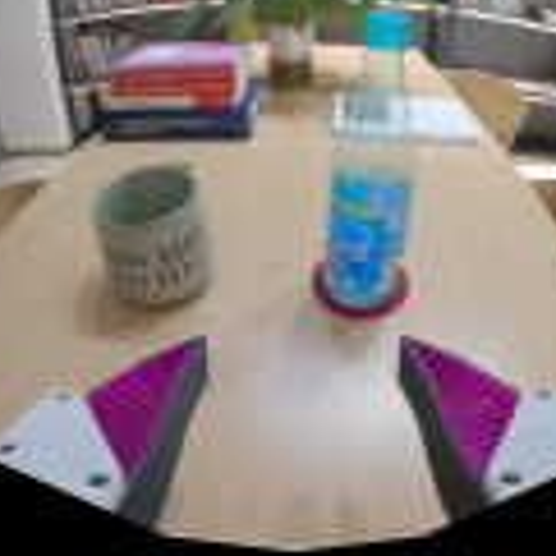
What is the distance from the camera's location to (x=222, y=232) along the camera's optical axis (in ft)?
1.378

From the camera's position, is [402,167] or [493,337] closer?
[402,167]

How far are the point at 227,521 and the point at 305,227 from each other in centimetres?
30.1

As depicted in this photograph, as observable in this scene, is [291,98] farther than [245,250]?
Yes

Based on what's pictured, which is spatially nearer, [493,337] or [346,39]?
[493,337]

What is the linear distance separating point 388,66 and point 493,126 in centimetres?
90.6

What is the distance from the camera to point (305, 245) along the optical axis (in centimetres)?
40.1

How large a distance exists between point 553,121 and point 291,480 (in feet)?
9.179

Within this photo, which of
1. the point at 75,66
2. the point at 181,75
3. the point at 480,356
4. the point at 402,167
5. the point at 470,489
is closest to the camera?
the point at 470,489

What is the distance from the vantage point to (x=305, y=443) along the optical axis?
257mm

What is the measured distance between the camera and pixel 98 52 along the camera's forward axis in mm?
1898

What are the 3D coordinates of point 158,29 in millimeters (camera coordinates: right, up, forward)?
(-715, 1378, 1909)

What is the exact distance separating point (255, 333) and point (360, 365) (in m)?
0.088

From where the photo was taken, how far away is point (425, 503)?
21.6 cm

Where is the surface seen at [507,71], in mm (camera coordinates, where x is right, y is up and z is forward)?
(1371, 1150, 1852)

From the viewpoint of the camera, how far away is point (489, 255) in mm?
377

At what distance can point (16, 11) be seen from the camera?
1527 millimetres

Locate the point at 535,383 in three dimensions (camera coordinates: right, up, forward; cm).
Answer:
(20.0, -9.7, 26.6)

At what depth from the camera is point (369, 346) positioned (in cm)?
31.2

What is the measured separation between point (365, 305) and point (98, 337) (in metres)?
0.228

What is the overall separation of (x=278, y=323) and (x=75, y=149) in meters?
2.432

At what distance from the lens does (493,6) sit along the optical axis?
148.5 cm

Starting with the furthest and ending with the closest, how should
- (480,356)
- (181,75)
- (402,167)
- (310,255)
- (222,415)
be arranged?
(181,75) > (310,255) > (480,356) > (222,415) > (402,167)
